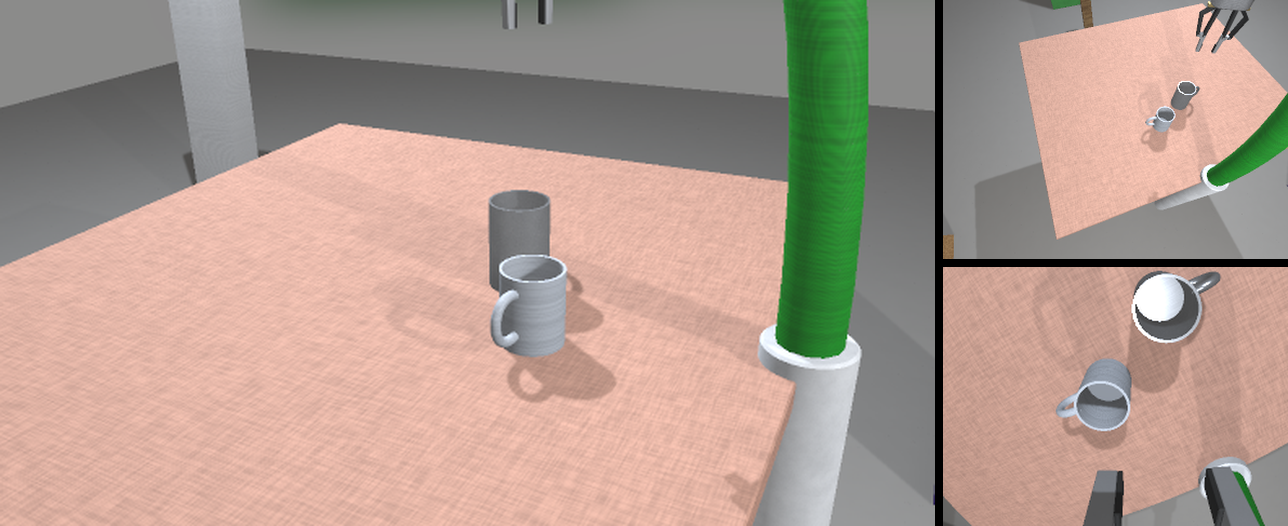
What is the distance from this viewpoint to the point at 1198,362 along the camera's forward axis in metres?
0.40

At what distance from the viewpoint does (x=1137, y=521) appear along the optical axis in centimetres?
167.9

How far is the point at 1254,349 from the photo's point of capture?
1.262 ft

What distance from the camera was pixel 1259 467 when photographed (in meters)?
1.47

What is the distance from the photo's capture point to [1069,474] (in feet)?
1.64

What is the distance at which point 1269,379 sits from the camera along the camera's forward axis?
40.2cm

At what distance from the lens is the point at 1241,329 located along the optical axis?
0.37 meters

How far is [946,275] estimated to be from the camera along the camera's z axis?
0.37m

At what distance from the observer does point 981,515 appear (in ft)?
1.89

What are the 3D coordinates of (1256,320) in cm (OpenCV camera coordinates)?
(19.2, -10.0, 36.6)

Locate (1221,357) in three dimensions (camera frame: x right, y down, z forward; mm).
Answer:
(147, -52, 393)
